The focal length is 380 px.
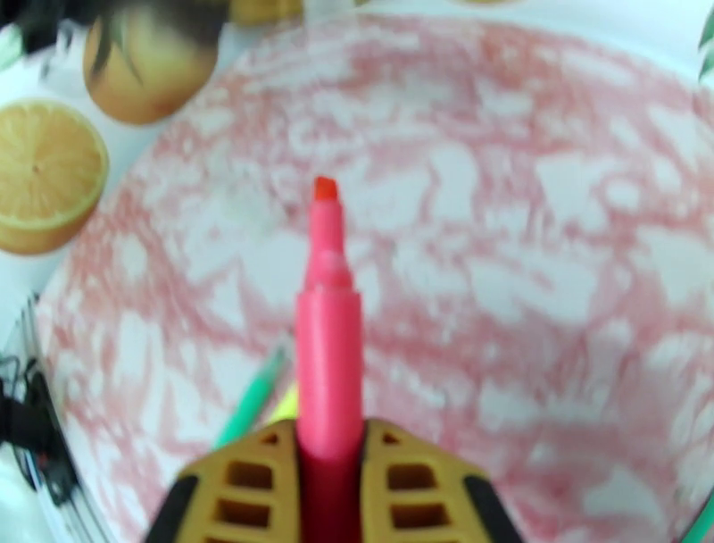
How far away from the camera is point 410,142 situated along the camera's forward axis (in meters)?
0.302

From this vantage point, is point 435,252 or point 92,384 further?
point 92,384

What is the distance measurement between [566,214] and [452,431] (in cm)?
15.9

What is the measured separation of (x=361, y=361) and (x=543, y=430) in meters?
0.152

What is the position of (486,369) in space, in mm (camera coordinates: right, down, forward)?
(85, 63, 191)

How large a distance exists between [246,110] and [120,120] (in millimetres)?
276

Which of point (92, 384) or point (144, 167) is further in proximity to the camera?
point (144, 167)

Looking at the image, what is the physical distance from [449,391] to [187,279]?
0.244 m

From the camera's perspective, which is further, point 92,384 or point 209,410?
point 92,384

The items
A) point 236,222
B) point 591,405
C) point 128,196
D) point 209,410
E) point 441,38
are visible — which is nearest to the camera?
point 591,405

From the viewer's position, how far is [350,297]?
76 millimetres

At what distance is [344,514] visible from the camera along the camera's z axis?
0.068 m

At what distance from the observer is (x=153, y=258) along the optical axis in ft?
1.184

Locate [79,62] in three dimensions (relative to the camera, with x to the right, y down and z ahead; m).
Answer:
(-0.428, -0.324, 0.433)

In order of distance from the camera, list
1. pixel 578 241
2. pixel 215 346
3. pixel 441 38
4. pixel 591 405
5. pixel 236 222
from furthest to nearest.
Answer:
pixel 441 38 > pixel 236 222 > pixel 215 346 > pixel 578 241 > pixel 591 405

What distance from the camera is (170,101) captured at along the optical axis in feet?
1.873

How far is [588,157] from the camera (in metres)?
0.227

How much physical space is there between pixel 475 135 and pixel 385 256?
0.430 ft

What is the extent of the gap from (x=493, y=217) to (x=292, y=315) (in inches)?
6.13

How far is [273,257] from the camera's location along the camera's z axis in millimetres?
294

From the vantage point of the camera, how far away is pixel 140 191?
45.2cm

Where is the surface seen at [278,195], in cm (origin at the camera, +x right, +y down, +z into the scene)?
(-5.2, -5.6, 33.0)

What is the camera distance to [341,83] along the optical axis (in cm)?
39.3
